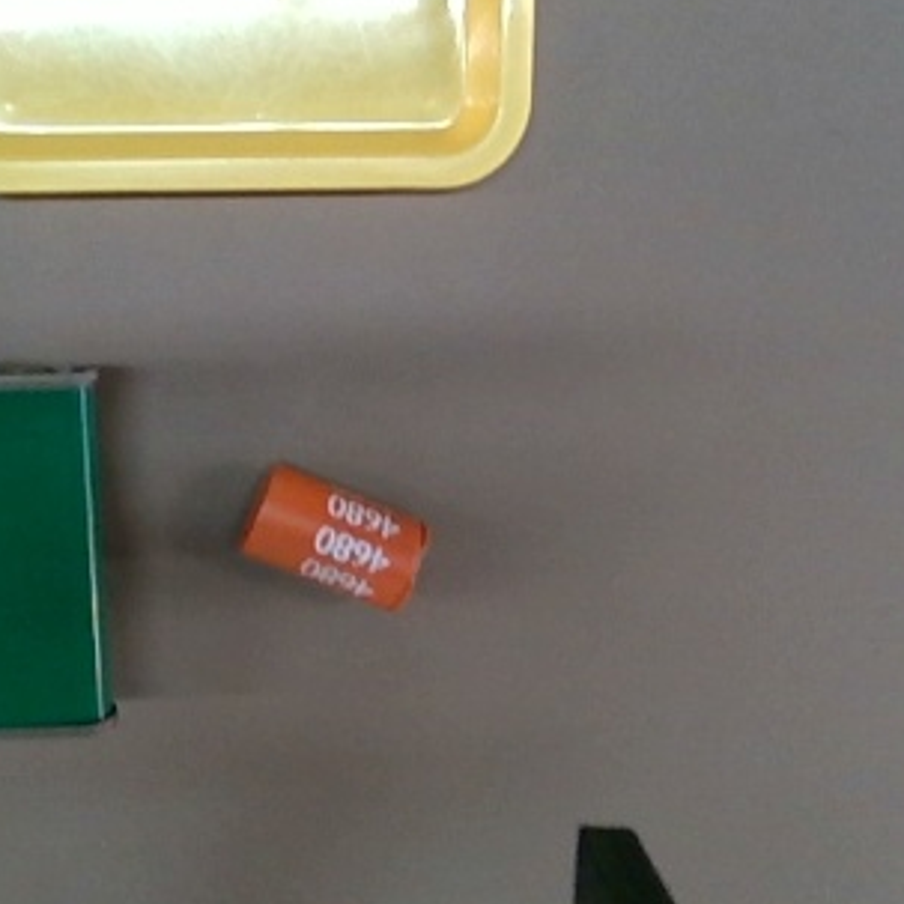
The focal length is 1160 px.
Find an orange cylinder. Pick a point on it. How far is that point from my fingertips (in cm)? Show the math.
Where the fingertips would meet: pixel (248, 855), depth ≈ 16.4 cm
Orange cylinder: pixel (335, 535), depth ≈ 52.1 cm
Forward = object depth - fingertip depth = 52.1 - 16.4 = 35.7 cm
Right of the fingertips ≈ 1.6 cm
Down from the fingertips ≈ -1.5 cm
Straight-line distance = √(forward² + right² + down²) = √(35.7² + 1.6² + (-1.5)²) = 35.8 cm
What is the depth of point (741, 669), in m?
0.596
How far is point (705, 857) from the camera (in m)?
0.622
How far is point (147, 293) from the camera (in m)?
0.530
